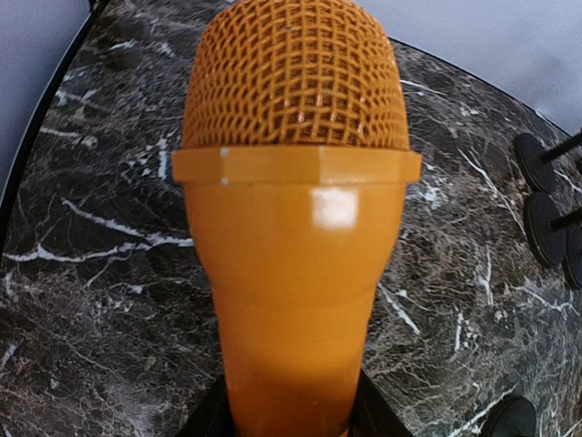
### Depth to point column 468, row 324, please. In centimeters, please. Reply in plain English.
Point column 468, row 324 sits about 27.0 centimeters away.

### Looking at this photo, is point column 110, row 243 or point column 493, row 359 farther from where the picture was taken? Reply in plain English.
Point column 493, row 359 lies farther out.

### Please compute the straight-line distance between point column 110, row 243 and point column 31, row 64. In centimeters, please. Reply in plain English.
I get 23.6 centimeters.

### checking depth order, point column 308, row 45 or point column 500, row 27 nearer the camera? Reply in plain English.
The closer one is point column 308, row 45.

### How far is point column 188, row 331 from me, looking through this camera (centimeters)? Reply in plain English.
I'd estimate 21.0 centimeters.

